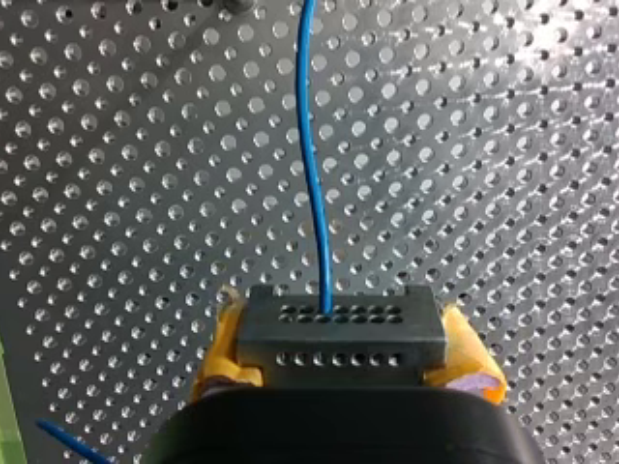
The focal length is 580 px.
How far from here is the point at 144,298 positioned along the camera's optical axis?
0.39 meters

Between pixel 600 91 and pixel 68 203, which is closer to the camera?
pixel 600 91

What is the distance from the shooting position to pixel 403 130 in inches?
13.94

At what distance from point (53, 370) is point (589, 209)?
0.37m

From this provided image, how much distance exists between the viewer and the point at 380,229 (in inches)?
14.67

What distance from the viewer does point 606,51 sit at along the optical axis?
13.37 inches

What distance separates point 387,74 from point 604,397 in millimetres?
275

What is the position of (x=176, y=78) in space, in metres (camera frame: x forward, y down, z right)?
(0.348, -0.090, -0.077)

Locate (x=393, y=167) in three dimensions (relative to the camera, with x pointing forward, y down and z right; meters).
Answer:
(0.361, -0.040, 0.052)

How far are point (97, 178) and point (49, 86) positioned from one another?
59mm

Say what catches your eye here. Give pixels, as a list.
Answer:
- blue cable (312, 174)
- dark grey connector block (339, 329)

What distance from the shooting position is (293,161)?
14.17 inches

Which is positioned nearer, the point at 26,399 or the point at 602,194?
the point at 602,194

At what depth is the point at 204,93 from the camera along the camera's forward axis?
0.35m

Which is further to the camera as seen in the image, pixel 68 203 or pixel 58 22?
pixel 68 203

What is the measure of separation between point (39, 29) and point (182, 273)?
0.537 ft

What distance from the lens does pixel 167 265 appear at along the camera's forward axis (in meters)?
0.38

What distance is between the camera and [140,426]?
0.42 metres
